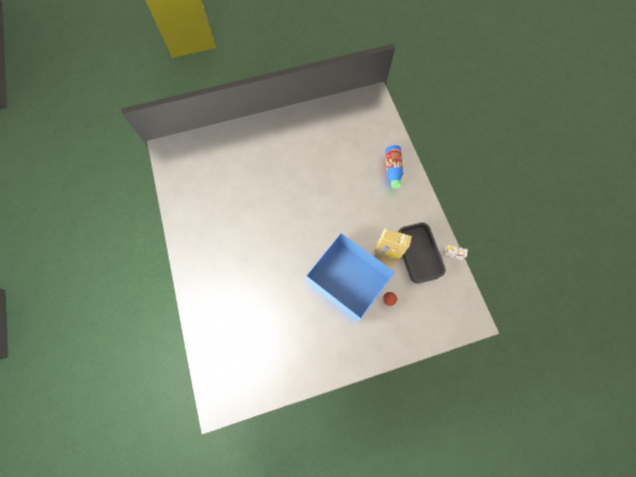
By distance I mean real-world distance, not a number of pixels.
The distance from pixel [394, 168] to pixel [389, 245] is 277 mm.
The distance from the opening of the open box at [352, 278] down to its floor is 76 mm.
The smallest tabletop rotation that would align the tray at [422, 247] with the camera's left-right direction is 76 deg.
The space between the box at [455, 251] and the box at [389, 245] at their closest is 129 mm.
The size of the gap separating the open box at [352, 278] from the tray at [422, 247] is 57 mm.
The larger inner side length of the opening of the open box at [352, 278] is 181 mm.
